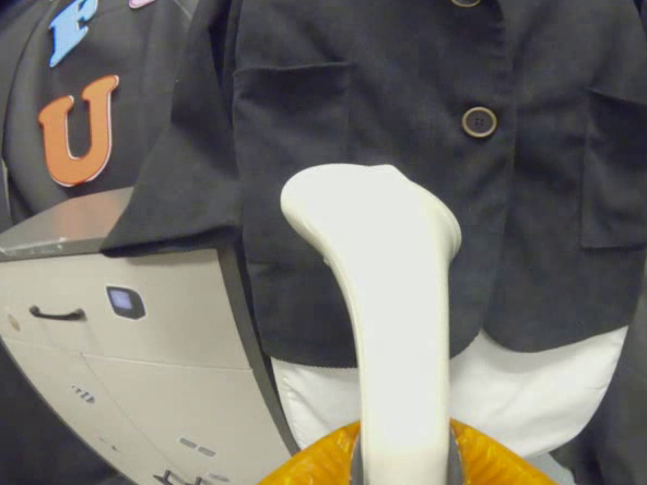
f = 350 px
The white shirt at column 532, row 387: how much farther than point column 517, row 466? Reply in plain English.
17.1 cm farther.
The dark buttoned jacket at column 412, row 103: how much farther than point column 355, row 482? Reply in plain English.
12.7 cm farther.
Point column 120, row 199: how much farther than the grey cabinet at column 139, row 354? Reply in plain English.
12.8 cm farther.
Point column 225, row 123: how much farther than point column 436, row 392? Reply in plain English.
18.6 cm farther.
